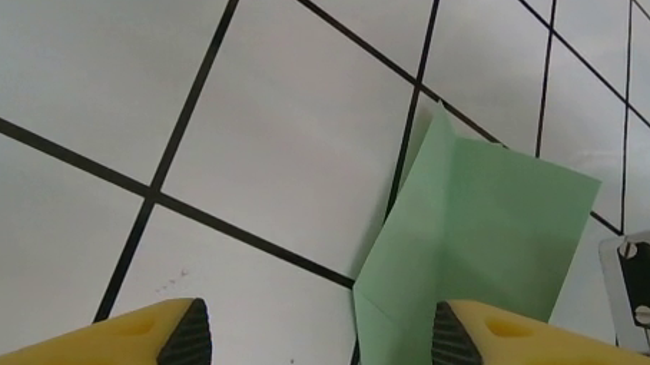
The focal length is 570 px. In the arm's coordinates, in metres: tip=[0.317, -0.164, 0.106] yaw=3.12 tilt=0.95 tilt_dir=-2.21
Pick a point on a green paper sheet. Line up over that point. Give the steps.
Green paper sheet: pixel (483, 226)
Spot straight below the gripper: (111, 301)
Error right in the picture ≈ 0.167 m
Error up in the picture ≈ 0.030 m
Picture right, in the arm's axes = (cos(yaw), sin(yaw)) = (cos(3.12), sin(3.12)) = (-1.000, 0.022)
Picture up, in the arm's axes = (-sin(yaw), cos(yaw)) = (-0.022, -1.000)
Move = error right × picture right + error up × picture up = 0.167 × (-1.000, 0.022) + 0.030 × (-0.022, -1.000) = (-0.168, -0.026) m
Goal = tip + move = (0.317, -0.164) + (-0.168, -0.026) = (0.149, -0.190) m
Distance to move = √((-0.168)² + (-0.026)²) = 0.170 m
Lined up before the move (within 0.02 m)? 0.170 ≥ 0.02, so no
